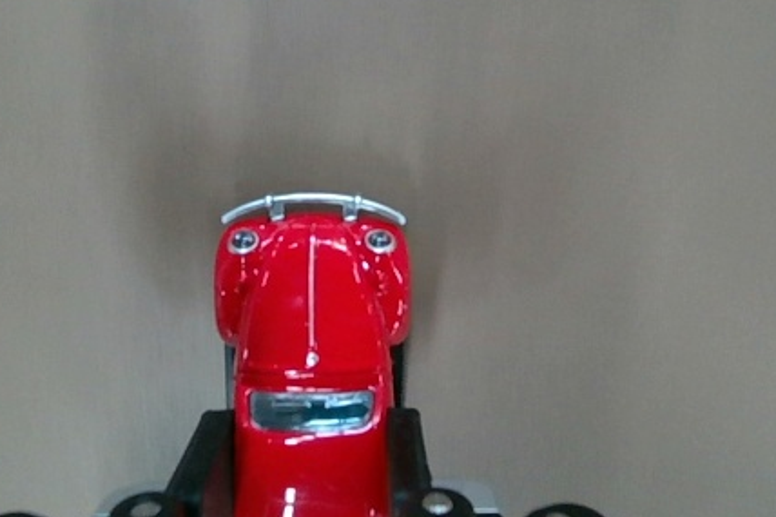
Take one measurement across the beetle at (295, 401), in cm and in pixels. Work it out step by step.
True size ≈ 3.3 cm
Opposite edges: (231, 401), (396, 401)
Size in pixels = 396 − 231 = 165 px
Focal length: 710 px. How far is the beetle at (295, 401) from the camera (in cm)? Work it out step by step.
Depth = focal length × true size ÷ size in pixels = 710 × 3.3 ÷ 165 = 14.2 cm
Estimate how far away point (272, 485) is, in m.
0.14
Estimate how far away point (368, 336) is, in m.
0.14
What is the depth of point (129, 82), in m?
0.16
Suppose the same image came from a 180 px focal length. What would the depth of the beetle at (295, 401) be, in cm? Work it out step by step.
Depth = focal length × true size ÷ size in pixels = 180 × 3.3 ÷ 165 = 3.6 cm
